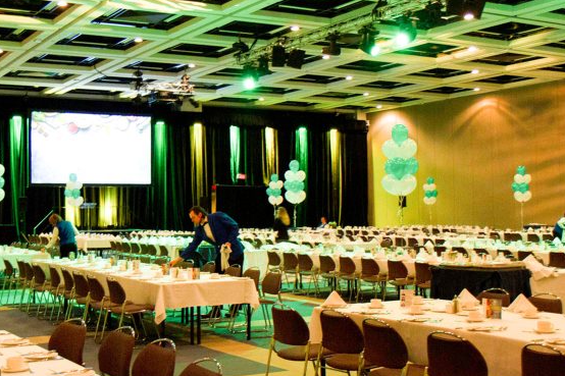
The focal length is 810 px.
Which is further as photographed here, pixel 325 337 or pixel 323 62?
pixel 323 62

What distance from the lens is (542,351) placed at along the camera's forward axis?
4.14m

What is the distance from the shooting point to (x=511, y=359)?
4857 millimetres

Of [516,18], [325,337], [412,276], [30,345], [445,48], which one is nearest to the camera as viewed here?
[30,345]

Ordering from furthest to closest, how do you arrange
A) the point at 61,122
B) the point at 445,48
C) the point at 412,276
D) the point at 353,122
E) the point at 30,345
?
the point at 353,122 → the point at 61,122 → the point at 445,48 → the point at 412,276 → the point at 30,345

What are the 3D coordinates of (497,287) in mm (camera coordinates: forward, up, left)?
(9510, -1178, -2520)

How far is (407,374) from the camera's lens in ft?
17.0

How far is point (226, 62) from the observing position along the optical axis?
18.7m

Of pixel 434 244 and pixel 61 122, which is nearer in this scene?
pixel 434 244

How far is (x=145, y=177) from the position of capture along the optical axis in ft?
79.9

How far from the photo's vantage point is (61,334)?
518cm

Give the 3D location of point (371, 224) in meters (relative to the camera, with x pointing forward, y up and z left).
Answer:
(28.69, -1.31, -3.15)

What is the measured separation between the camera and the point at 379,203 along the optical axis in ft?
94.0

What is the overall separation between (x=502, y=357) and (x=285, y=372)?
289 cm

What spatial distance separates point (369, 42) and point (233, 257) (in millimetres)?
5080

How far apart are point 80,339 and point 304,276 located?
12007 millimetres

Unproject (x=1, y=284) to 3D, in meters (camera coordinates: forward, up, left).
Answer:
(16.07, -1.96, 5.69)

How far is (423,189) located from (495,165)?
116 inches

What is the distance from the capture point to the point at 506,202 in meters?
23.6

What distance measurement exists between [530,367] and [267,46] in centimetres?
1324

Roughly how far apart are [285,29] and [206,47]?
237 cm

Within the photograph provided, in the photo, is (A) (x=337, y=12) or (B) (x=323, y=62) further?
(B) (x=323, y=62)

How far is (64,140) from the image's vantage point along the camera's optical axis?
23184mm
